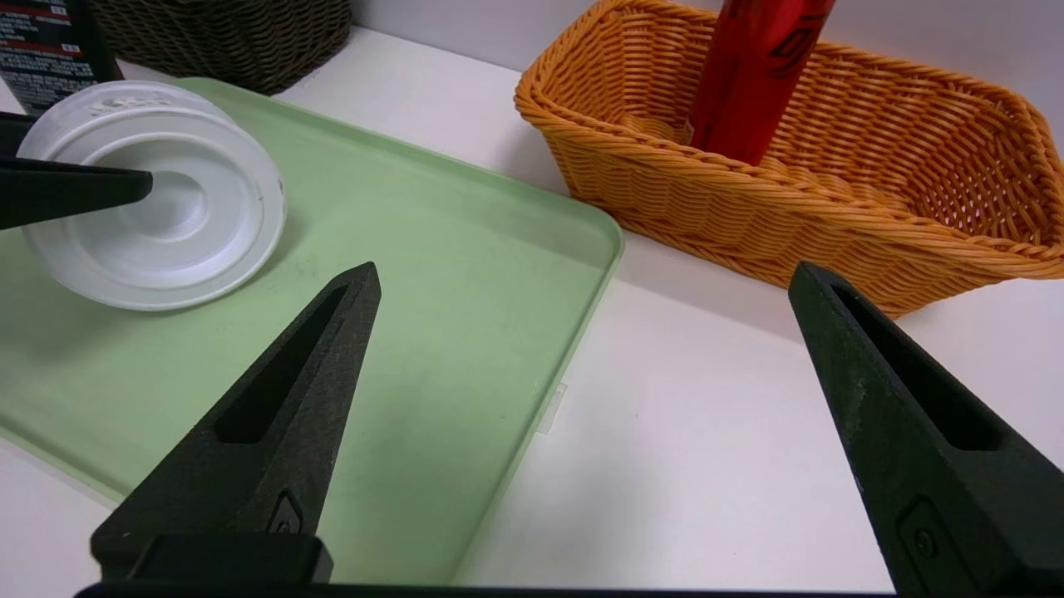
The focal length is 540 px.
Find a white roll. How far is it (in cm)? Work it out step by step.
Location: (165, 208)
Edges: (147, 81), (159, 311)
Apparent size = sqrt((159 - 147)^2 + (311 - 81)^2) = 230 px
Physical size ≈ 11.0 cm
Depth = focal length * physical size / apparent size = 540 * 11.0 / 230 = 25.8 cm
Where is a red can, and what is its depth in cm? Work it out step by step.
Location: (751, 75)
Edges: (707, 55), (795, 84)
Apparent size = sqrt((795 - 707)^2 + (84 - 55)^2) = 93 px
Physical size ≈ 5.3 cm
Depth = focal length * physical size / apparent size = 540 * 5.3 / 93 = 30.8 cm
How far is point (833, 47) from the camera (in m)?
0.364
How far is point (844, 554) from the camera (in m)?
0.232
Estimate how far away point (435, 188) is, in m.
0.370
